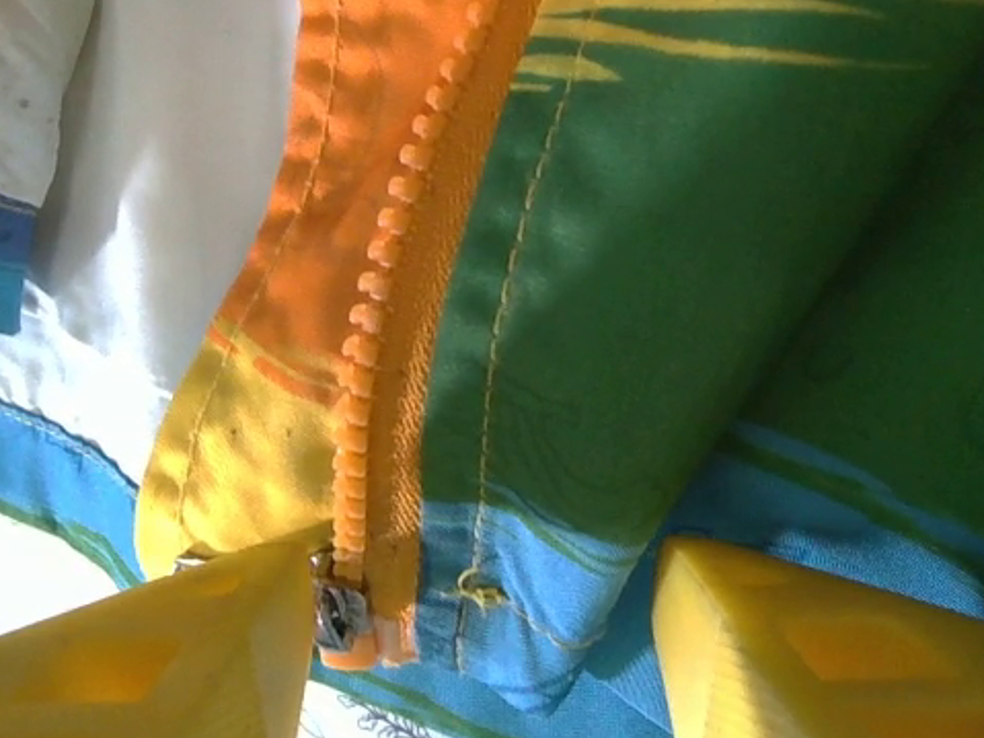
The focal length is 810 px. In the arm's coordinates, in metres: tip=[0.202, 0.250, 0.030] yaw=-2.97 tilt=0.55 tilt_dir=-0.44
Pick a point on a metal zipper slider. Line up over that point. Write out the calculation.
Metal zipper slider: at (342, 611)
Going straight down, the gripper lands at: (484, 580)
Gap right in the picture ≈ -0.015 m
Gap up in the picture ≈ -0.004 m
Picture right, in the arm's axes = (cos(yaw), sin(yaw)) = (cos(-2.97), sin(-2.97)) = (-0.985, -0.171)
Picture up, in the arm's axes = (-sin(yaw), cos(yaw)) = (0.171, -0.985)
Move = gap right · picture right + gap up · picture up = -0.015 · (-0.985, -0.171) + (-0.004) · (0.171, -0.985) = (0.014, 0.007) m
Goal = tip + move = (0.202, 0.250) + (0.014, 0.007) = (0.216, 0.257) m
Distance to move = √(0.014² + 0.007²) = 0.016 m
Lined up to begin with (within 0.02 m)? 0.016 < 0.02, so yes
